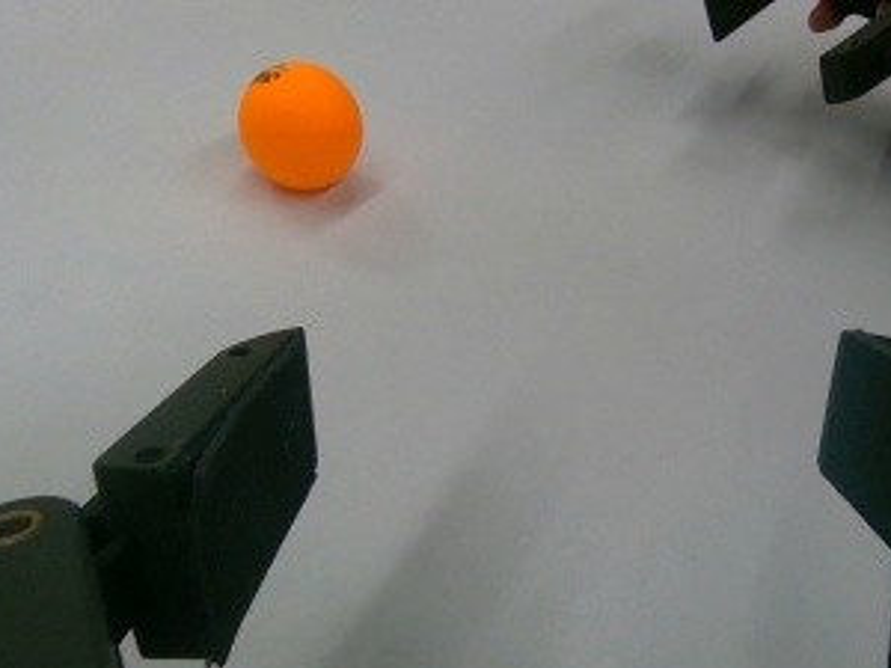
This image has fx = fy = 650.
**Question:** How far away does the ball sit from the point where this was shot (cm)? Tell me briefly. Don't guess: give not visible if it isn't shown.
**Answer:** Estimated at 20.0 cm.

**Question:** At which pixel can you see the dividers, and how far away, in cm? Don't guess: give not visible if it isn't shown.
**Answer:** not visible

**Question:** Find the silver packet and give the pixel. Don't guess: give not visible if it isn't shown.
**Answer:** not visible

